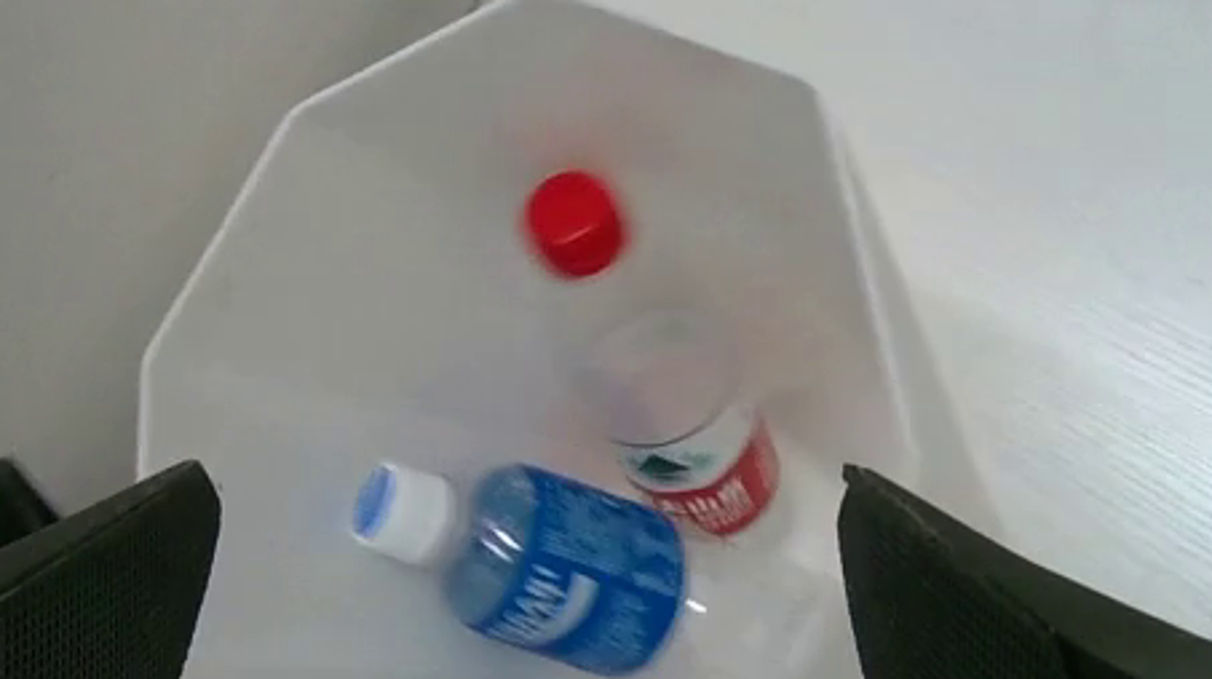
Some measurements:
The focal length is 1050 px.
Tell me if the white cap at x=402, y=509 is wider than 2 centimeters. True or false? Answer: true
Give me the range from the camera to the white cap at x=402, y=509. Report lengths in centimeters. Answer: It's roughly 35.5 centimeters from the lens.
